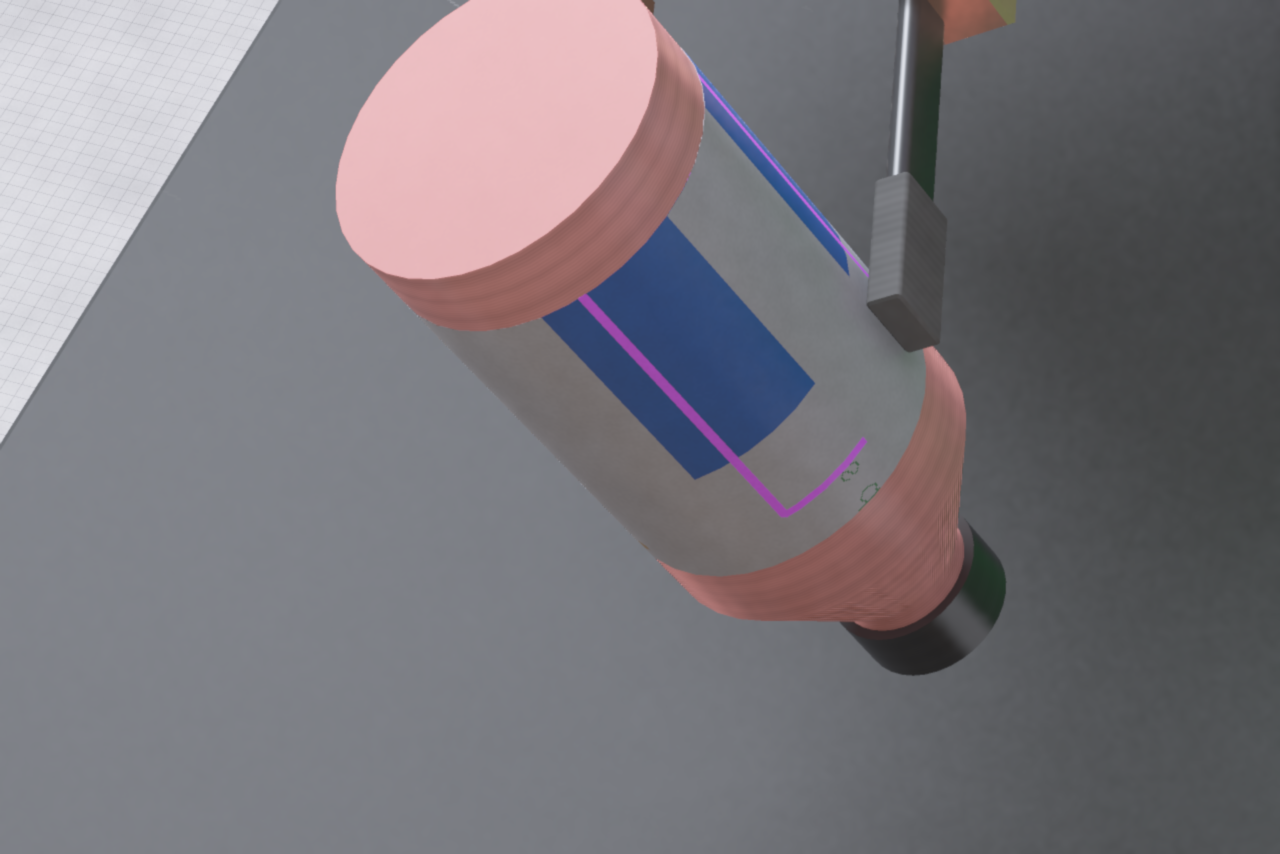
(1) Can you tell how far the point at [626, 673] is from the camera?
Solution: Depth: 96.5 centimetres.
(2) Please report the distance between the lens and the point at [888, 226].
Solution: It's 75.7 centimetres away.
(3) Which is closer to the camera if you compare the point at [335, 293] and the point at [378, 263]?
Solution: the point at [378, 263]
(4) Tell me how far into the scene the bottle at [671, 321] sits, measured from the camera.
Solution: I'd say 71.4 centimetres.
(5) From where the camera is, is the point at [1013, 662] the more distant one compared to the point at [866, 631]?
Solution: Yes
